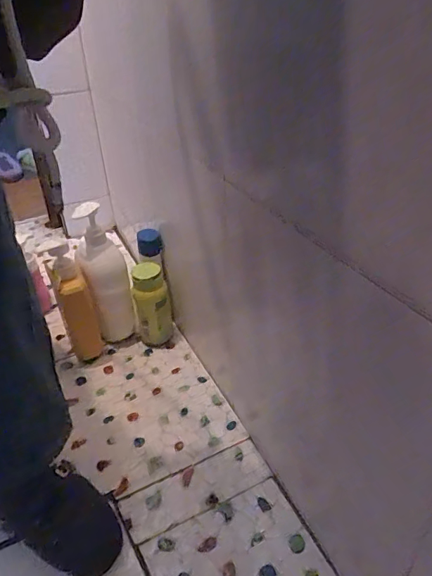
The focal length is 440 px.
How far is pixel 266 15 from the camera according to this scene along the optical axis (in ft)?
1.15

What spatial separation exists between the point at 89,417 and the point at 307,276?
1.500 feet

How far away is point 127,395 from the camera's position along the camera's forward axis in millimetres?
715

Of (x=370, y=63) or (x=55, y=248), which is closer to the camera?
(x=370, y=63)

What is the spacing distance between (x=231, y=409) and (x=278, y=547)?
205 mm

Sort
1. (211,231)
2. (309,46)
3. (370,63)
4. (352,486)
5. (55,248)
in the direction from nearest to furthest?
(370,63) → (309,46) → (352,486) → (211,231) → (55,248)

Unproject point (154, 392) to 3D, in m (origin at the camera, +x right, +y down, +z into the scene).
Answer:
(-0.101, 0.171, 0.723)

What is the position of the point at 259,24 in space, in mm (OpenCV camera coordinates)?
(35, -214, 358)

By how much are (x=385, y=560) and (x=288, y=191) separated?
36.2 cm

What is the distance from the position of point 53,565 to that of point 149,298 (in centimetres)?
39.4

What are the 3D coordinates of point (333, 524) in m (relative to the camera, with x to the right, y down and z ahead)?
(0.130, 0.262, 0.489)

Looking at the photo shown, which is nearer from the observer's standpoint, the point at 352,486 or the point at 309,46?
the point at 309,46

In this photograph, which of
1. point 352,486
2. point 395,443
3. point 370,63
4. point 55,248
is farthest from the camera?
point 55,248

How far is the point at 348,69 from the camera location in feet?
0.88

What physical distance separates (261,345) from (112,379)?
33.8 centimetres

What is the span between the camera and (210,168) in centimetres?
50.3

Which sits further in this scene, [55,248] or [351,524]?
[55,248]

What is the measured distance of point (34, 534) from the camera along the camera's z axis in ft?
1.66

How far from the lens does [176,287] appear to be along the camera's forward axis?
0.77m

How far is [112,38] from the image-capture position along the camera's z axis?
62.5 centimetres

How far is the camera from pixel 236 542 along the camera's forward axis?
20.79 inches

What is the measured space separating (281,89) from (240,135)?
7.9cm

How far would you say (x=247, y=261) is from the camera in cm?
48.8
